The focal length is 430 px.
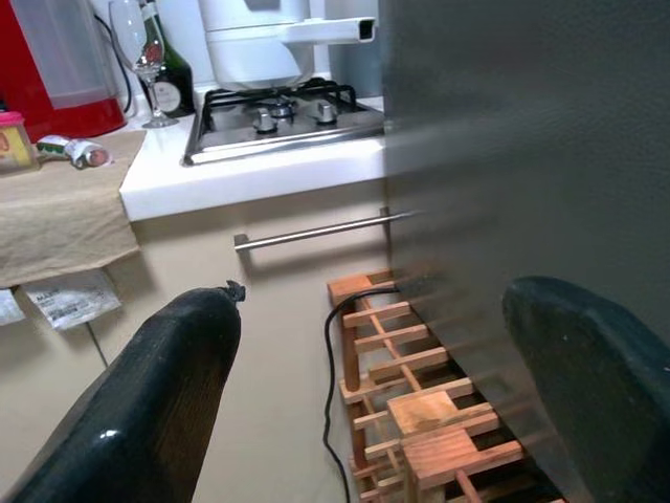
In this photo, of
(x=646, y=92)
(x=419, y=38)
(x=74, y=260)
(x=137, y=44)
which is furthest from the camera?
(x=137, y=44)

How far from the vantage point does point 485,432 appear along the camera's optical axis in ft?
1.09

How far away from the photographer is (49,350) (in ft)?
1.61

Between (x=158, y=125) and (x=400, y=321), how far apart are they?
55.9 centimetres

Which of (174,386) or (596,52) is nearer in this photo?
(174,386)

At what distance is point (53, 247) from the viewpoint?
16.38 inches

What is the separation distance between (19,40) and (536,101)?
734 mm

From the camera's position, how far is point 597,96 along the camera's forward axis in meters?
0.18

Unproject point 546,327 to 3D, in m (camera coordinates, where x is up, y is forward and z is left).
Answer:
(-0.014, 0.083, -0.041)

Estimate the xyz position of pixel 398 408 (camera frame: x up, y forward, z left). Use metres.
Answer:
(-0.126, 0.355, -0.051)

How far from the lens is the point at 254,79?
709 millimetres

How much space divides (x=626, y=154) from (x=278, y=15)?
2.075 ft

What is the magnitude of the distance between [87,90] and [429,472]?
748 mm

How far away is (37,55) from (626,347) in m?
0.82

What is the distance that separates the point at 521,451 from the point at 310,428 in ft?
1.35

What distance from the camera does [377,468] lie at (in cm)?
67.6

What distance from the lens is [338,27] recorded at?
2.001ft

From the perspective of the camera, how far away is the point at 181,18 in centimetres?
82.1

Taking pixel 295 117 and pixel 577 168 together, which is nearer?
pixel 577 168

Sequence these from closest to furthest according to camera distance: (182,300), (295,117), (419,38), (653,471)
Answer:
(653,471) → (182,300) → (419,38) → (295,117)

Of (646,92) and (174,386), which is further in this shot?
(646,92)

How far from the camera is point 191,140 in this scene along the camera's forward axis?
552mm

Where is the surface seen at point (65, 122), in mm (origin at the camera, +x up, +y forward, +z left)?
(217, 685, 439)
